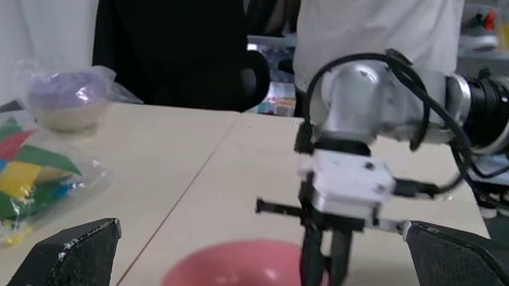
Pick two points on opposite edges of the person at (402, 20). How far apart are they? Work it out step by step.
Physical size ~ 36.6 cm
Edge pixels: (296, 31), (462, 14)
Size in pixels = sqrt((462 - 296)**2 + (31 - 14)**2) = 167 px
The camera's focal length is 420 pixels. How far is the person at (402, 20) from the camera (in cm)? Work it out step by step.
Distance = focal length * physical size / size in pixels = 420 * 36.6 / 167 = 92.0 cm
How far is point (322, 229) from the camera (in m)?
0.296
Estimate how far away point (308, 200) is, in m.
0.306
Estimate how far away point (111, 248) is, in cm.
9.9
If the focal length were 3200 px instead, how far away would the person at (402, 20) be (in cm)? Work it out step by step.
Distance = focal length * physical size / size in pixels = 3200 * 36.6 / 167 = 701.3 cm
